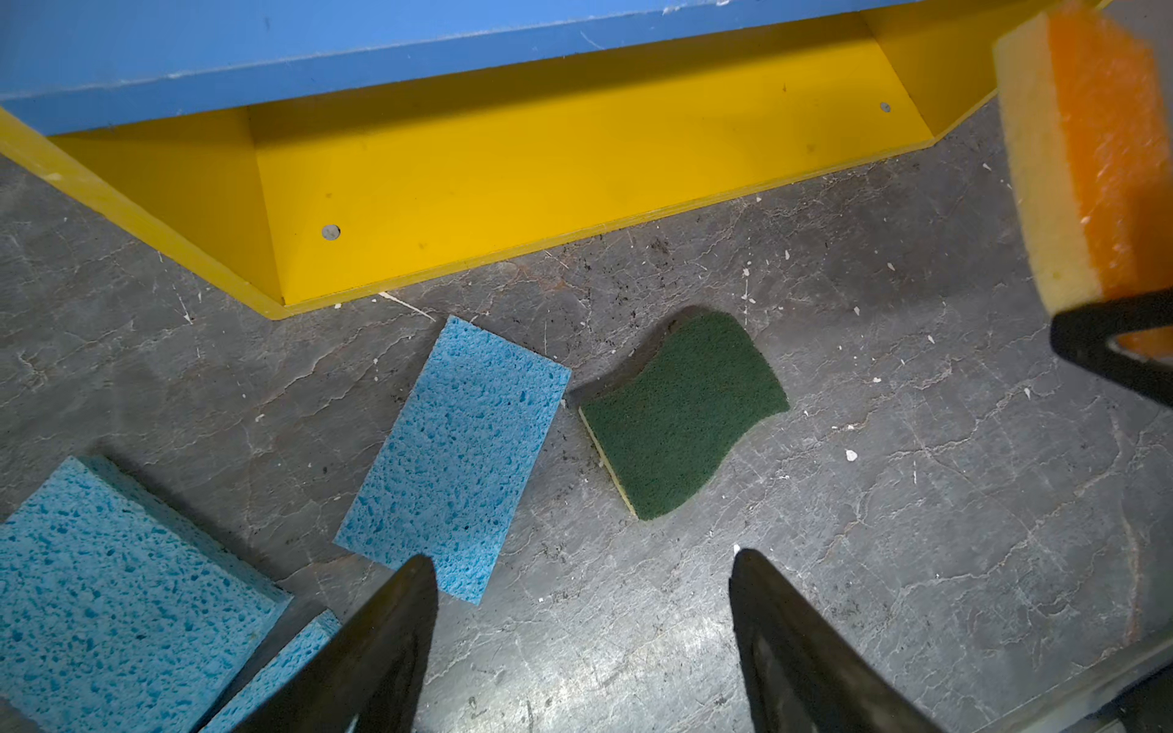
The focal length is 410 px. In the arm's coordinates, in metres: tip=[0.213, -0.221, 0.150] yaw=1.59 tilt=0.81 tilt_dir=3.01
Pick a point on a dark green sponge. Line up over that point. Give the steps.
Dark green sponge: at (666, 426)
Spot straight below the gripper: (546, 536)
Error right in the picture ~ 0.063 m
Error up in the picture ~ 0.053 m
Picture right, in the arm's axes = (cos(yaw), sin(yaw)) = (cos(1.59), sin(1.59)) = (-0.019, 1.000)
Picture up, in the arm's axes = (-sin(yaw), cos(yaw)) = (-1.000, -0.019)
Move = error right * picture right + error up * picture up = 0.063 * (-0.019, 1.000) + 0.053 * (-1.000, -0.019) = (-0.054, 0.062) m
Goal = tip + move = (0.213, -0.221) + (-0.054, 0.062) = (0.159, -0.159) m
Length of the move = sqrt((-0.054)**2 + 0.062**2) = 0.082 m
Lined up before moving (within 0.02 m)? 0.082 >= 0.02, so no
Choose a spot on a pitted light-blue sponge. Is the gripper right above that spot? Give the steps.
Pitted light-blue sponge: at (437, 497)
Spot straight below the gripper: (546, 536)
Error right in the picture ~ -0.057 m
Error up in the picture ~ 0.019 m
Picture right, in the arm's axes = (cos(yaw), sin(yaw)) = (cos(1.59), sin(1.59)) = (-0.019, 1.000)
Picture up, in the arm's axes = (-sin(yaw), cos(yaw)) = (-1.000, -0.019)
Move = error right * picture right + error up * picture up = -0.057 * (-0.019, 1.000) + 0.019 * (-1.000, -0.019) = (-0.018, -0.057) m
Goal = tip + move = (0.213, -0.221) + (-0.018, -0.057) = (0.195, -0.278) m
Length of the move = sqrt((-0.018)**2 + (-0.057)**2) = 0.060 m
Lined up (within 0.02 m)? 0.060 >= 0.02, so no
